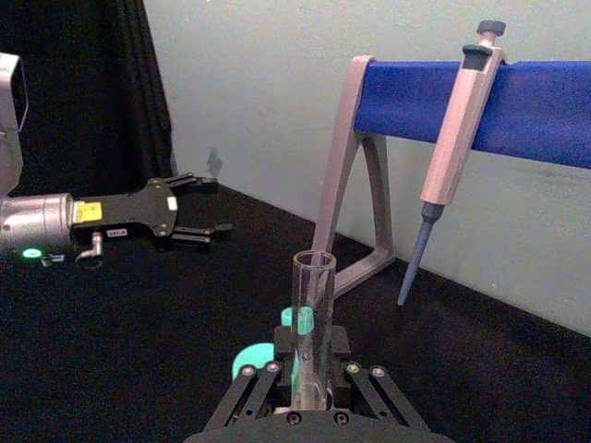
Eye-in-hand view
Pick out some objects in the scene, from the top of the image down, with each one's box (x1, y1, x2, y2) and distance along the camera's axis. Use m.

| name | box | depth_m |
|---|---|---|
| black curtain | [0, 0, 172, 196] | 0.885 |
| pipette | [398, 20, 505, 306] | 0.257 |
| turquoise plastic object | [21, 248, 42, 259] | 0.329 |
| turquoise plastic object | [281, 306, 314, 335] | 0.120 |
| turquoise plastic object | [232, 342, 274, 380] | 0.201 |

